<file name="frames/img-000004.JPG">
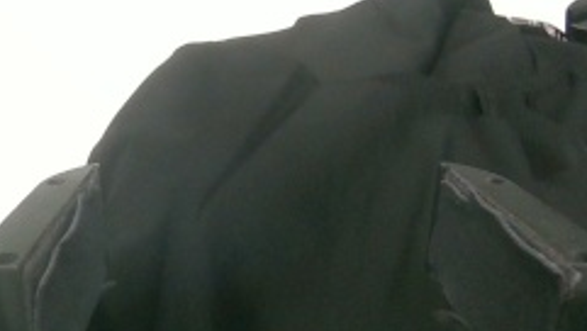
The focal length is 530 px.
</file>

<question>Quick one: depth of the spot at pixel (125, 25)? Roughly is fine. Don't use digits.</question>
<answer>two hundred thirty-two millimetres</answer>
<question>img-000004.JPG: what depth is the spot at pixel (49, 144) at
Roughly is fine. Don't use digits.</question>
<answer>one hundred eighty-three millimetres</answer>
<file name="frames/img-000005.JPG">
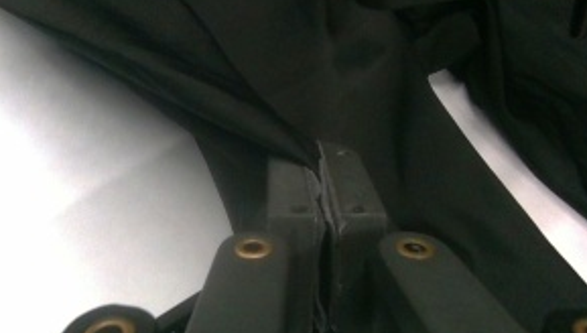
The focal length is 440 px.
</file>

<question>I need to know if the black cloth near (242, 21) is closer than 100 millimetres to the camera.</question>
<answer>no</answer>
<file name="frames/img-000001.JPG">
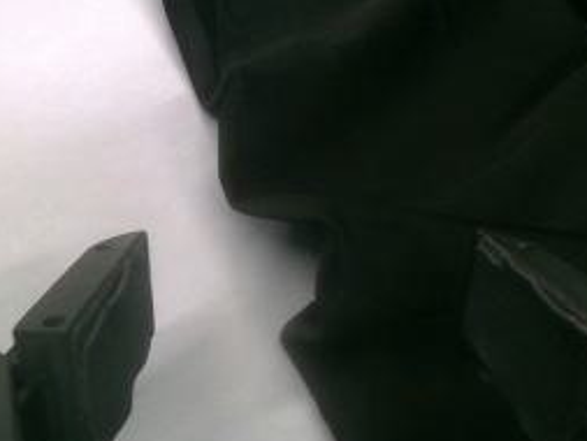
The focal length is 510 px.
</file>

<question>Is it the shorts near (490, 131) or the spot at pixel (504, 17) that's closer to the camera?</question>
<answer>the shorts near (490, 131)</answer>
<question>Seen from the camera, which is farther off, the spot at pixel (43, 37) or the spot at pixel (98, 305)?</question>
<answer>the spot at pixel (43, 37)</answer>
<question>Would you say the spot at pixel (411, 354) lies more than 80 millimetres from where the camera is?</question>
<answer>yes</answer>
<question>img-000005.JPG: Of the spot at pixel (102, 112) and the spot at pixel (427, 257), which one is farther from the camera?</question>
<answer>the spot at pixel (102, 112)</answer>
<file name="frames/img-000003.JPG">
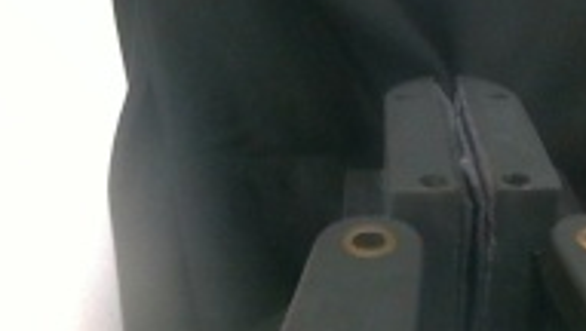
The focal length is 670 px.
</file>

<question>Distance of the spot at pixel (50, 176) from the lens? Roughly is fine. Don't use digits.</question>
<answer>one hundred eighty-four millimetres</answer>
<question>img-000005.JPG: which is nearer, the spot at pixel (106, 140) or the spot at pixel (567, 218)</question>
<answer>the spot at pixel (106, 140)</answer>
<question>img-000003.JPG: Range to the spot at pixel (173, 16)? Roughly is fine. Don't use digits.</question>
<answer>one hundred seventy-seven millimetres</answer>
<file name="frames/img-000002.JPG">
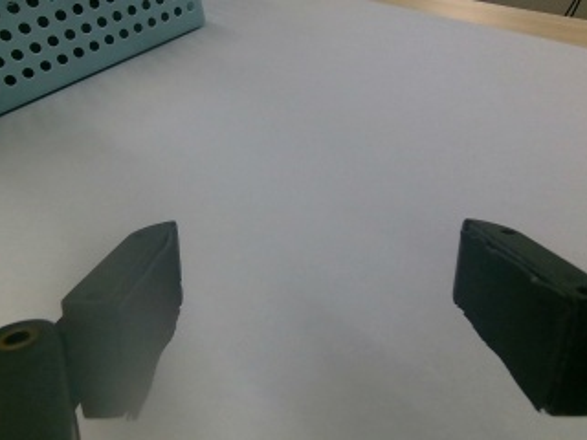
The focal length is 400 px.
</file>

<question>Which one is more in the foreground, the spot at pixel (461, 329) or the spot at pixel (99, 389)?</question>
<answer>the spot at pixel (99, 389)</answer>
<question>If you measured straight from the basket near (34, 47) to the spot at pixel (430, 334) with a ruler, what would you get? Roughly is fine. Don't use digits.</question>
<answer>three hundred sixty-two millimetres</answer>
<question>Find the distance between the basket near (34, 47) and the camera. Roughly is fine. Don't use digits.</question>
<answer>three hundred eighteen millimetres</answer>
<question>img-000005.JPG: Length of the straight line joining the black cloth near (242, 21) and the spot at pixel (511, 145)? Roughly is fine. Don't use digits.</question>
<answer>one hundred thirty-one millimetres</answer>
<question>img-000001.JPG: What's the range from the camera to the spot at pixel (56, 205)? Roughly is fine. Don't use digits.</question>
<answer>one hundred thirty-six millimetres</answer>
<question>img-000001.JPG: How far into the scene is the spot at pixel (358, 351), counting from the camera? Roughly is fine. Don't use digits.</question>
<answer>one hundred eleven millimetres</answer>
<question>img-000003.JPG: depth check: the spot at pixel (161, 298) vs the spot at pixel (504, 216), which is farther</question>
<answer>the spot at pixel (161, 298)</answer>
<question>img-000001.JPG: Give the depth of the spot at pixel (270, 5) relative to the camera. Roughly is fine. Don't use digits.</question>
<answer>one hundred ninety-four millimetres</answer>
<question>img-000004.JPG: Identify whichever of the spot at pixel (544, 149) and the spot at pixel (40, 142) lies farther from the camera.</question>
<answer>the spot at pixel (544, 149)</answer>
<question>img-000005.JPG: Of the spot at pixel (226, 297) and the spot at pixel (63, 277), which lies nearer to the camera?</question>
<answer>the spot at pixel (226, 297)</answer>
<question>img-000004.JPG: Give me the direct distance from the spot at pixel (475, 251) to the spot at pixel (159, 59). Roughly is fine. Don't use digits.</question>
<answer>one hundred seventy-one millimetres</answer>
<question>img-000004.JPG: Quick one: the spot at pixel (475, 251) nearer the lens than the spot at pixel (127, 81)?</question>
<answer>yes</answer>
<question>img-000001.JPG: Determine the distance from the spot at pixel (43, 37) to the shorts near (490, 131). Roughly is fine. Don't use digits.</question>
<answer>one hundred fifty-nine millimetres</answer>
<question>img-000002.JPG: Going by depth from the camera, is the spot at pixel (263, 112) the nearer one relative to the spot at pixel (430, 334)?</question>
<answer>no</answer>
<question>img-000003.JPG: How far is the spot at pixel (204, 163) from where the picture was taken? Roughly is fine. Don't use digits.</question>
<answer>one hundred sixty-four millimetres</answer>
